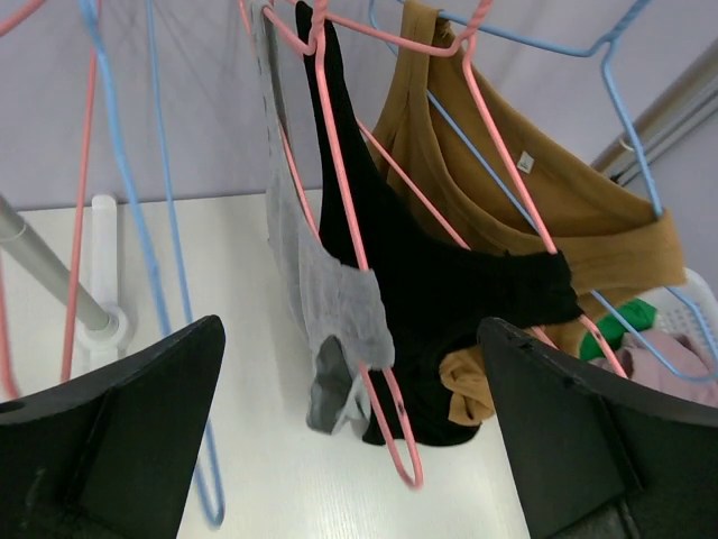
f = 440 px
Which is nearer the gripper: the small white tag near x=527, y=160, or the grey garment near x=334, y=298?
grey garment
